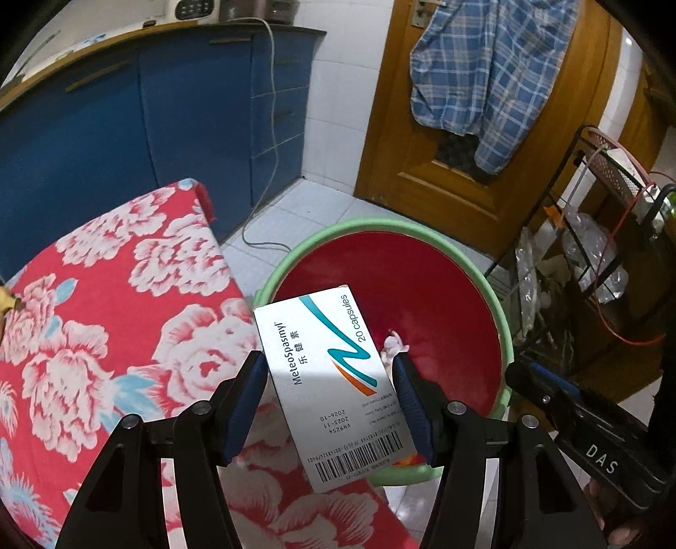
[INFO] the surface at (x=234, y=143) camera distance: 28 inches
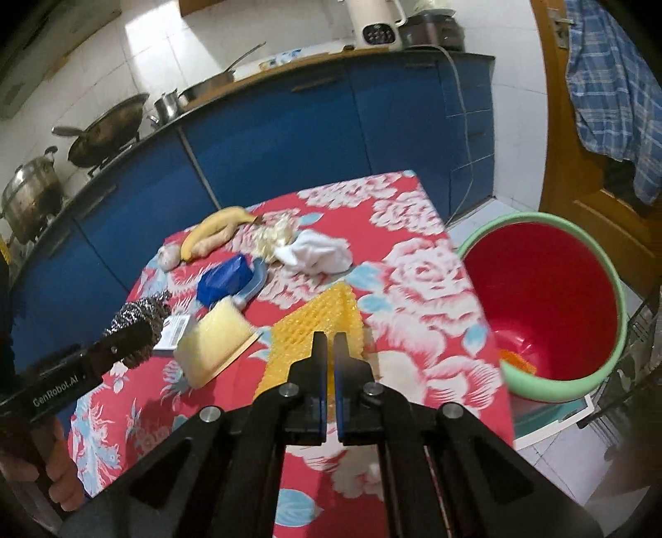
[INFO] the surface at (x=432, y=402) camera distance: 6 inches
